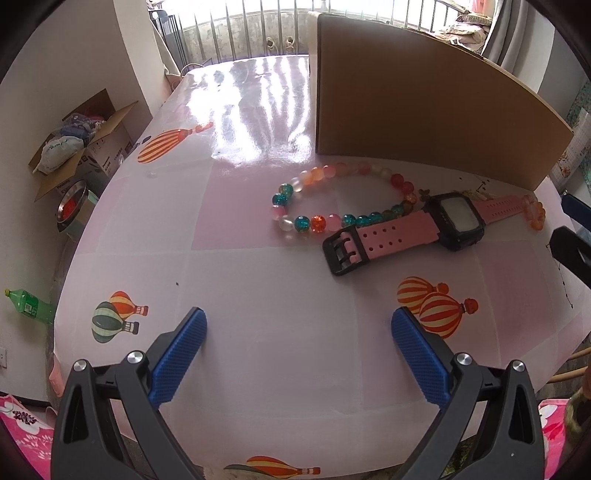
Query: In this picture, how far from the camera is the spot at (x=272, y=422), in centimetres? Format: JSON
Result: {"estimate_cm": 9.4}
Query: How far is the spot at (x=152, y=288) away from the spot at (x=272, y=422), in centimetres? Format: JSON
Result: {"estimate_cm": 11.4}
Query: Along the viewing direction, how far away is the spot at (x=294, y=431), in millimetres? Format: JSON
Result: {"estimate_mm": 92}
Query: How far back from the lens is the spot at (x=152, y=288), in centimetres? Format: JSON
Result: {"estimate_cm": 13.2}
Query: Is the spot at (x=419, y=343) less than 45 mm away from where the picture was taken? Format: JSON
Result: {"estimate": false}
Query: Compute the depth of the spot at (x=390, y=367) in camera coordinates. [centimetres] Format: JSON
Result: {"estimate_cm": 10.6}
